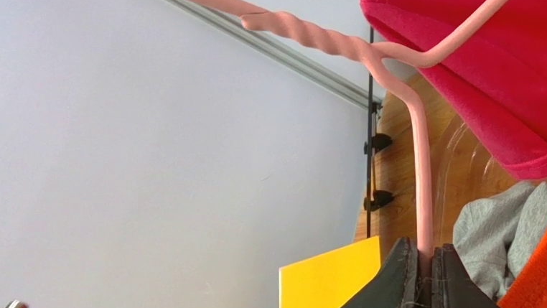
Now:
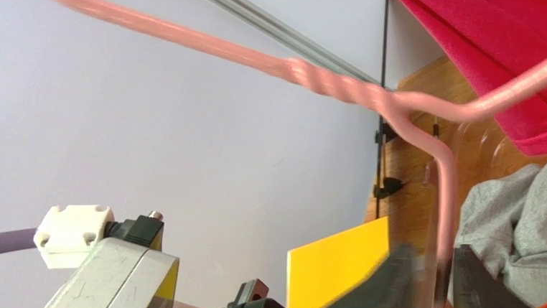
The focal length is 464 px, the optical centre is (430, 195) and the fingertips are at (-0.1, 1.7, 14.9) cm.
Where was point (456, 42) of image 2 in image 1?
[444, 75]
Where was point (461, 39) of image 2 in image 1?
[447, 73]
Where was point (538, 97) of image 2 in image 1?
[521, 124]
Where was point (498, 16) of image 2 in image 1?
[484, 48]
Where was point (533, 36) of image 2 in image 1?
[521, 68]
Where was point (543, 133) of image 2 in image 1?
[531, 161]
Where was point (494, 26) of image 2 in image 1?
[480, 59]
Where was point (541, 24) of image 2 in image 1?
[529, 55]
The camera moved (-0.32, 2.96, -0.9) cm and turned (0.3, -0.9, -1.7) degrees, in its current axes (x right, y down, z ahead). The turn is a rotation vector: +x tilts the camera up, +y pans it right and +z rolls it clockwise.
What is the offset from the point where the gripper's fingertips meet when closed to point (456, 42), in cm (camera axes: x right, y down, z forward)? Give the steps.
Same point in image 1: (444, 75)
Lens distortion: small
Without the rotation = (444, 75) rotated by (-0.3, 0.9, 1.7) degrees = (455, 78)
Disparity in y = 78 - 42 = 36 px
Pixels from centre = 78 - 195 = -117 px
Depth = (focal length × move down - pixels from centre × move ahead) / disparity = (464 × 2.96 - (-117) × (-0.9)) / 36 = (1373.44 - 105.3) / 36 = 1268.14 / 36 = 35.2 cm
Right of the camera ≈ 2.0 cm
Down from the camera ≈ -11.8 cm
From the fingertips = (right, down, depth) - fingertips = (2.0, -11.8, 35.2) - (-0.1, 1.7, 14.9) = (2.1, -13.5, 20.3) cm
Between the fingers? no
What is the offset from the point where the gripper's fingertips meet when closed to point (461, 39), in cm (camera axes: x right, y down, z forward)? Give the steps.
Same point in image 1: (447, 73)
Lens distortion: small
Without the rotation = (447, 73) rotated by (-0.3, 0.9, 1.7) degrees = (458, 76)
Disparity in y = 76 - 39 = 37 px
Pixels from centre = 76 - 195 = -119 px
Depth = (focal length × move down - pixels from centre × move ahead) / disparity = (464 × 2.96 - (-119) × (-0.9)) / 37 = (1373.44 - 107.1) / 37 = 1266.34 / 37 = 34.2 cm
Right of the camera = (x - centre x) × depth / focal length = (461 - 430) × 34.2 / 464 = 2.3 cm
Down from the camera = (y - centre y) × depth / focal length = (39 - 195) × 34.2 / 464 = -11.5 cm
From the fingertips = (right, down, depth) - fingertips = (2.3, -11.5, 34.2) - (-0.1, 1.7, 14.9) = (2.4, -13.2, 19.3) cm
Between the fingers? no
